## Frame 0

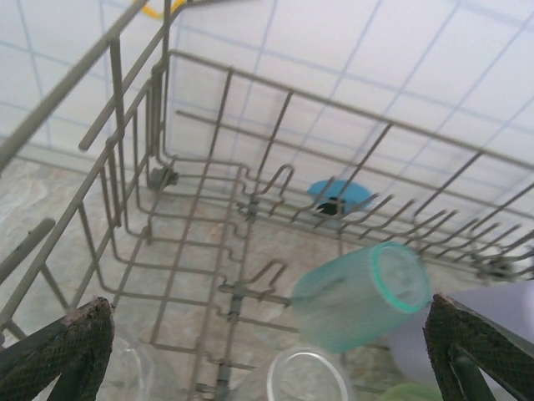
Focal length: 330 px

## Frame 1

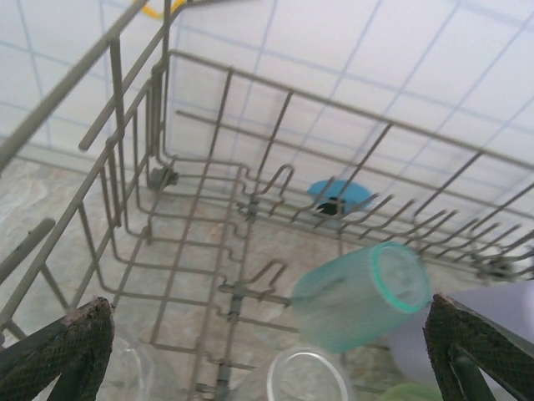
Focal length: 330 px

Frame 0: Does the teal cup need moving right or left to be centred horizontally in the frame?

left

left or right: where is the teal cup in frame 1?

right

